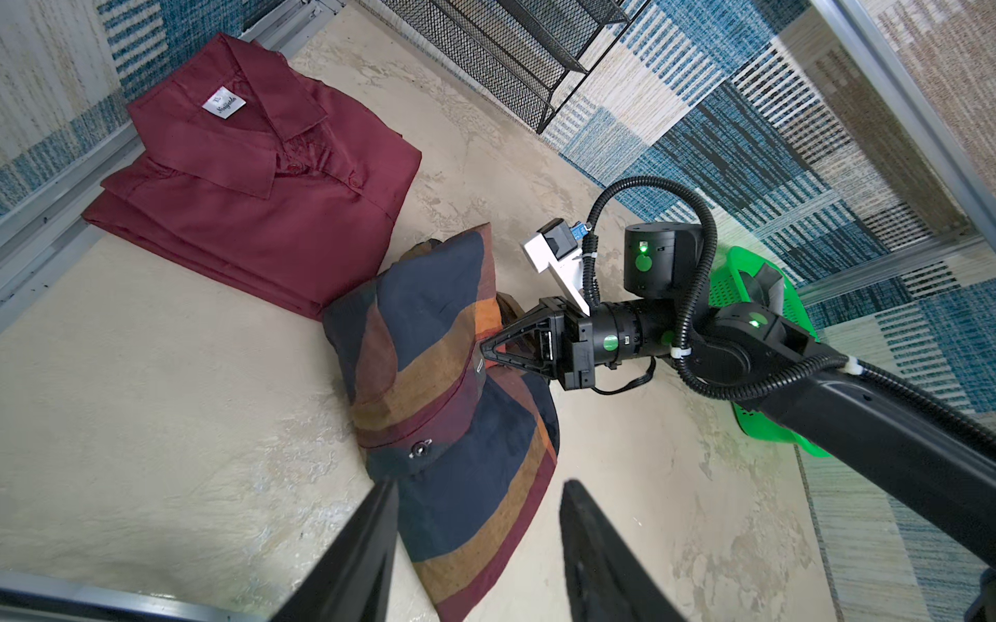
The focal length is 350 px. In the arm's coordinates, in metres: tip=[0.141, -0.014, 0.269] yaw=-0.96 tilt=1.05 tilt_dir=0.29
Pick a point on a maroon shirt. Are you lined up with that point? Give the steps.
Maroon shirt: at (258, 183)
Where the gripper would land if lowered vertically: (321, 505)
Gap right in the image ≈ -0.114 m
Gap up in the image ≈ 0.257 m
Image right, in the arm's axes = (cos(yaw), sin(yaw)) = (cos(-0.96), sin(-0.96)) = (0.574, -0.819)
Image up, in the arm's axes = (-sin(yaw), cos(yaw)) = (0.819, 0.574)
Move = gap right * image right + gap up * image up = -0.114 * (0.574, -0.819) + 0.257 * (0.819, 0.574) = (0.145, 0.241) m
New position = tip + move = (0.141, -0.014) + (0.145, 0.241) = (0.286, 0.227) m
Length of the move = sqrt(0.145^2 + 0.241^2) = 0.281 m
Lined up (within 0.02 m)? 0.281 >= 0.02, so no
